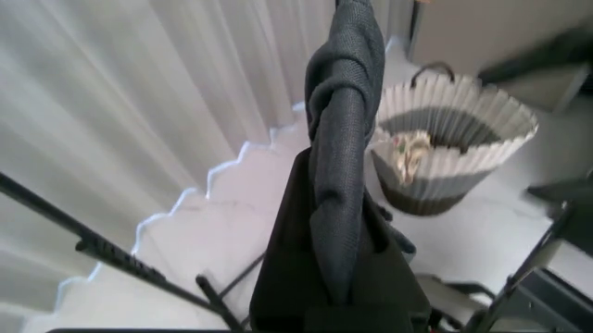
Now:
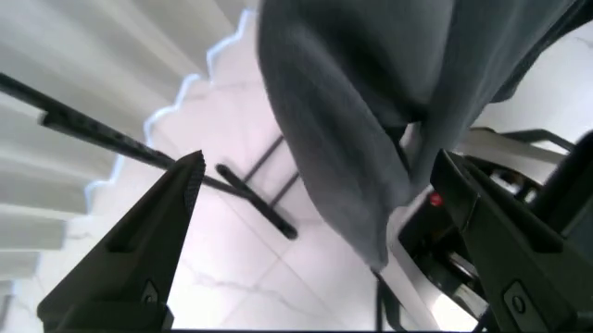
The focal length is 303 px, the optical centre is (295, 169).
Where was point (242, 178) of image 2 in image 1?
[219, 292]
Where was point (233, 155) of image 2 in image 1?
[214, 268]
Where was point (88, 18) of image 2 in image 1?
[119, 142]
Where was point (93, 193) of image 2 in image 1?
[66, 289]
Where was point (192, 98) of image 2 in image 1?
[187, 209]
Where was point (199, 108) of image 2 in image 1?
[191, 219]
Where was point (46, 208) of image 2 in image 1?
[15, 303]
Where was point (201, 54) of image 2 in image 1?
[203, 172]
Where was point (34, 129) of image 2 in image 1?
[39, 225]
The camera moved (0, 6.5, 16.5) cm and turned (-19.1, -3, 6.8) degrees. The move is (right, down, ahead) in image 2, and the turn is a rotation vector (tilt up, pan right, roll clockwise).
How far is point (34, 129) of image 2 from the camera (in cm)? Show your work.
Match in image 1: (39, 225)
Lens distortion: small
Corrected for the turn = (39, 225) rotated by (19.1, 3, -6.8) degrees = (72, 150)
Shift in x = 72 - 34 = 38 px
Pixels from centre = 72 - 295 = -223 px
Depth = (focal length · move right - pixels from centre · move ahead) / shift = (303 · 0 - (-223) · 16.5) / 38 = (0 - (-3679.5)) / 38 = 3679.5 / 38 = 96.8 cm
